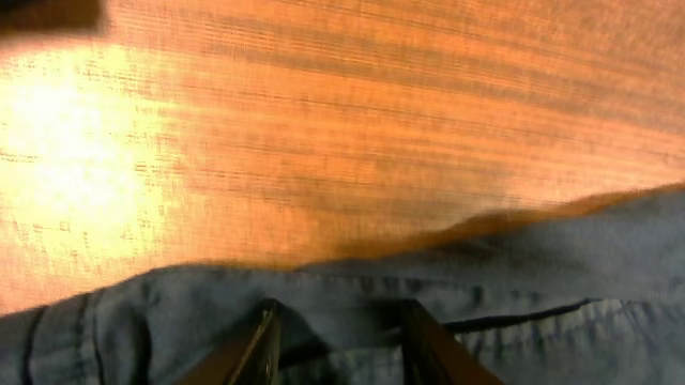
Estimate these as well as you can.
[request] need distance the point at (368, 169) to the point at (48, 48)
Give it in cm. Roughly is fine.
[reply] 9
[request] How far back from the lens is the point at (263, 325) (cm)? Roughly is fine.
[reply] 8
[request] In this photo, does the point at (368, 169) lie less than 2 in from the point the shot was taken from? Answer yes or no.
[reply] No
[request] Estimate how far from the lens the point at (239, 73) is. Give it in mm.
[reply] 102
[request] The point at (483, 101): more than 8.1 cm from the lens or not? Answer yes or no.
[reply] Yes
